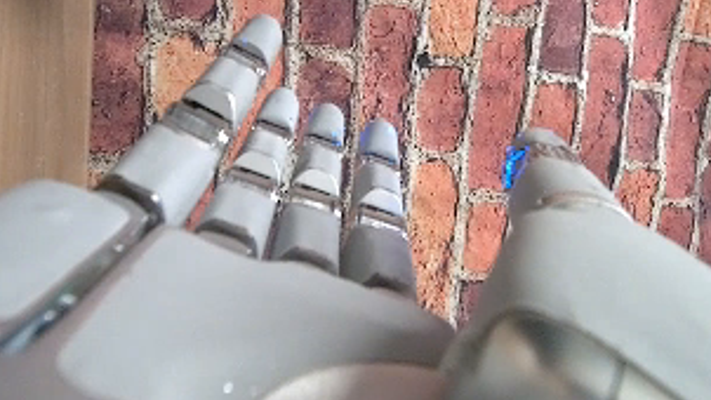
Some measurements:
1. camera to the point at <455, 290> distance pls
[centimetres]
64 centimetres
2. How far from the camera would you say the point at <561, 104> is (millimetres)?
605 millimetres
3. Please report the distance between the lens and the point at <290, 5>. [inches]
20 inches
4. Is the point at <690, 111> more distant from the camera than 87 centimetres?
No
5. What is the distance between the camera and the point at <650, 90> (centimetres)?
63 centimetres
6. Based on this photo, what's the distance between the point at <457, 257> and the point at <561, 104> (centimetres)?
21 centimetres
